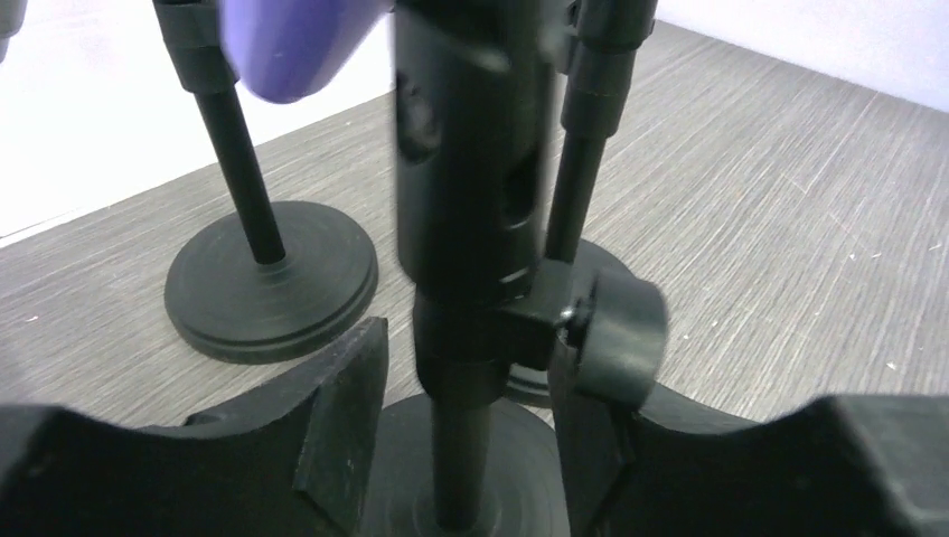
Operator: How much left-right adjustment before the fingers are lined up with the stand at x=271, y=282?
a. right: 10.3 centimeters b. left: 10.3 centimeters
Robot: b. left: 10.3 centimeters
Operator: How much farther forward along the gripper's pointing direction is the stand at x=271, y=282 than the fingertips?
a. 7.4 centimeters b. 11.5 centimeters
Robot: a. 7.4 centimeters
